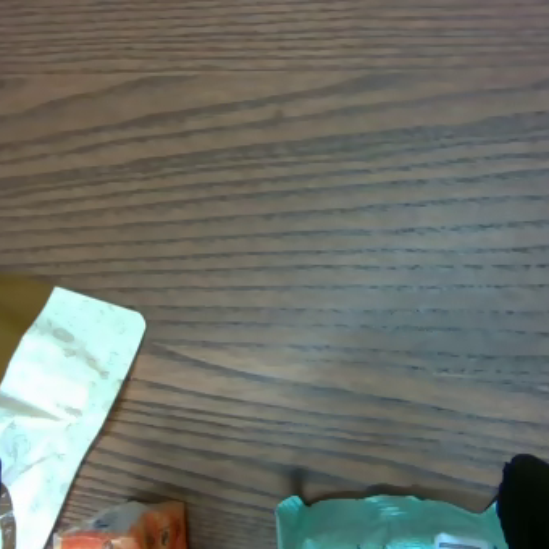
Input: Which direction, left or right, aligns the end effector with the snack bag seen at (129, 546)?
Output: left
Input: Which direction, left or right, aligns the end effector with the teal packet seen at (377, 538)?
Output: right
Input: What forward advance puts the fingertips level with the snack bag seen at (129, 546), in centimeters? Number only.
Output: 3.3
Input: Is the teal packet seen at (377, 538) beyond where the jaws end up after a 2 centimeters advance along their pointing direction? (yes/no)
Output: Yes
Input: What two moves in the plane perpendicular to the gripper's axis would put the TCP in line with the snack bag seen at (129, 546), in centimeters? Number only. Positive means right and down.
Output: (-3.5, 5.9)
